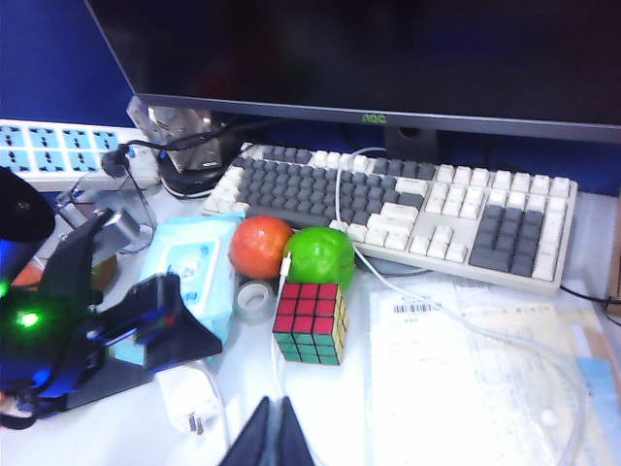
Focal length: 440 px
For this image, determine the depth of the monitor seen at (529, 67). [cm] Roughly 32.9 cm from the viewpoint.
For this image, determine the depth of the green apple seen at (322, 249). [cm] Roughly 45.2 cm from the viewpoint.
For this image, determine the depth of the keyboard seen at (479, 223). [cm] Roughly 47.4 cm from the viewpoint.
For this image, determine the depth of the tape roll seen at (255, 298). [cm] Roughly 50.7 cm from the viewpoint.
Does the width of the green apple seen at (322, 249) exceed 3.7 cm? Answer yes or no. yes
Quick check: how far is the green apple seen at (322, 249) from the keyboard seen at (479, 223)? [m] Around 0.173 m.
